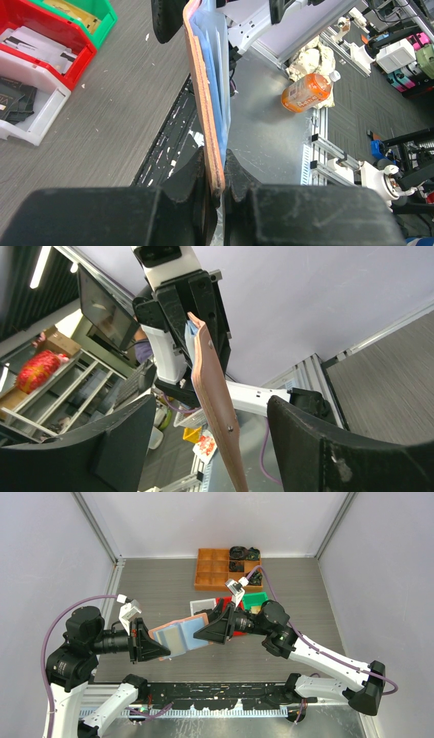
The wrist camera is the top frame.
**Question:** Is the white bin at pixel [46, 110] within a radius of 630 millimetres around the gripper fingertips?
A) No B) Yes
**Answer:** B

